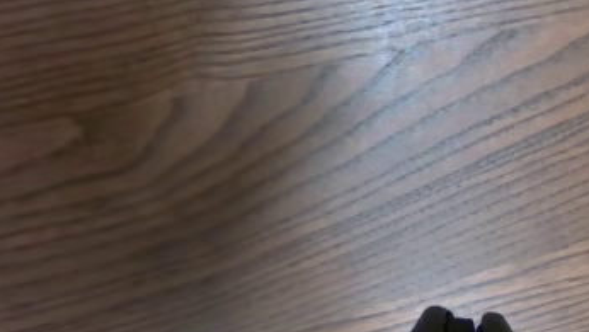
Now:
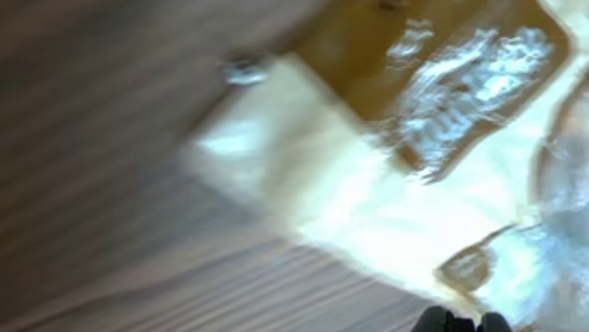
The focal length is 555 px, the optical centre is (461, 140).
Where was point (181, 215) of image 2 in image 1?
out of view
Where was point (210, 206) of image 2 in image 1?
out of view
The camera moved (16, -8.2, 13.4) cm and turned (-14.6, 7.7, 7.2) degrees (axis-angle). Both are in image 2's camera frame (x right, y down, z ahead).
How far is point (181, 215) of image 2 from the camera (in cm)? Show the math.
Same point in image 1: out of view, so can't triangulate
Depth ≈ 18.0 cm
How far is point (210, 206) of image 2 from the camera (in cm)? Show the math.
Same point in image 1: out of view, so can't triangulate
Depth ≈ 18.3 cm
